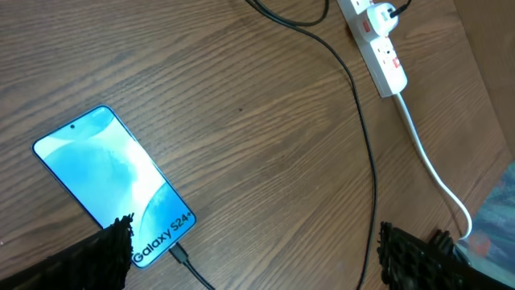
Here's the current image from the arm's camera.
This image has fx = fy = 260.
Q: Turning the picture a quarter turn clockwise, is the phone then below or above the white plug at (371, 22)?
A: above
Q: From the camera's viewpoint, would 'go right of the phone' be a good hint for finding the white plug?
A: yes
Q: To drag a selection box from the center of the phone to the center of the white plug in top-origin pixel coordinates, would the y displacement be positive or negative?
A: negative
